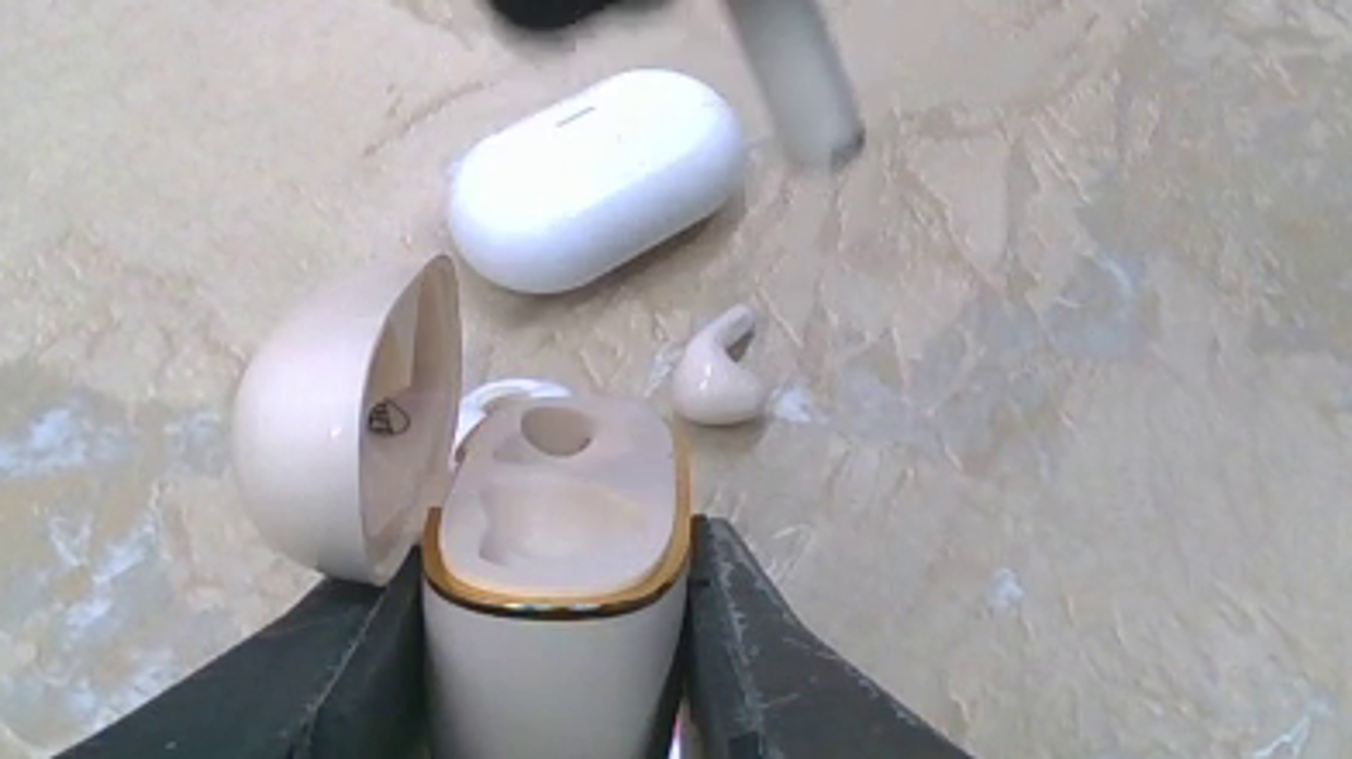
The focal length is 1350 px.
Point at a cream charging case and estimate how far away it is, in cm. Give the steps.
Location: (560, 198)
Endpoints: (556, 103), (633, 258)
Apparent span = √((633 - 556)² + (258 - 103)²) = 173 px
True span ≈ 3.7 cm
Distance from the camera = focal length · true span / apparent span = 1350 · 3.7 / 173 = 28.9 cm
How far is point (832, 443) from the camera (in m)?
0.263
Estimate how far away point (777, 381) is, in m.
0.272
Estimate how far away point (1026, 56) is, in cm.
33.3
